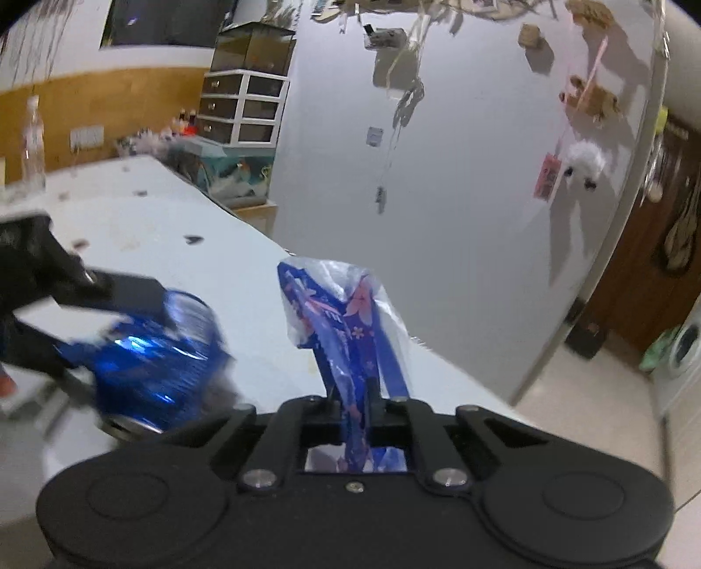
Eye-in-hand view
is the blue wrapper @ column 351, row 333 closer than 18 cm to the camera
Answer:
Yes.
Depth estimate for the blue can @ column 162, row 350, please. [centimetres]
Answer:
Approximately 15.8 cm.
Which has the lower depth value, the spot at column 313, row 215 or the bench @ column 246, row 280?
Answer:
The bench @ column 246, row 280.
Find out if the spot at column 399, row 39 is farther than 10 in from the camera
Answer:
Yes.
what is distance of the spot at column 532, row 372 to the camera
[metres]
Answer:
Approximately 0.756 m.
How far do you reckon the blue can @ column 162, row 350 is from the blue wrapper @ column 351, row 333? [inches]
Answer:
Approximately 4.5 in.
